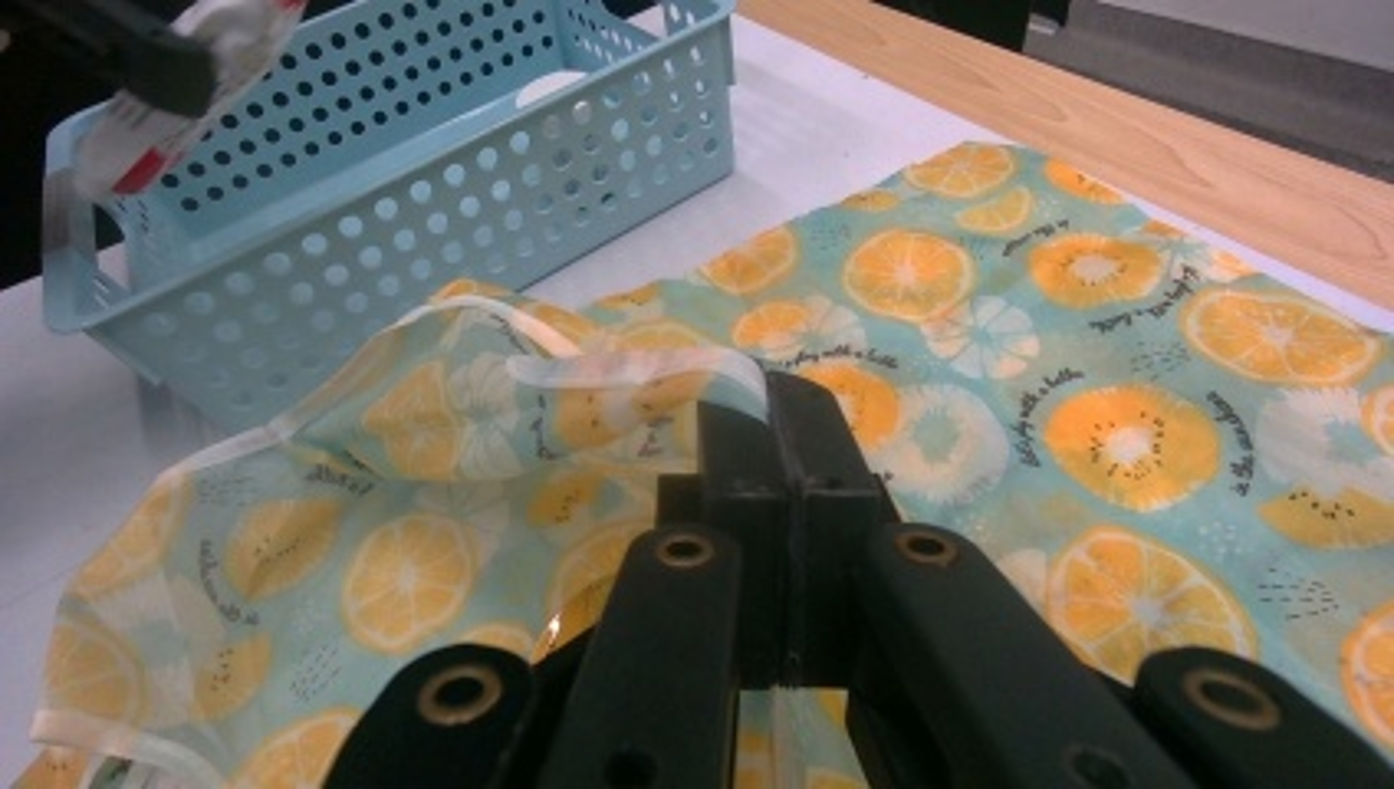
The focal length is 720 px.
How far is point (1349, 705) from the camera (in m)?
0.175
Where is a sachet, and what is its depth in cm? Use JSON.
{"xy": [149, 113], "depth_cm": 22.1}
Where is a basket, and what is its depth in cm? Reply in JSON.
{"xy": [409, 182], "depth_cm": 27.3}
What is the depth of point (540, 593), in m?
0.236
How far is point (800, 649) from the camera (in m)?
0.081
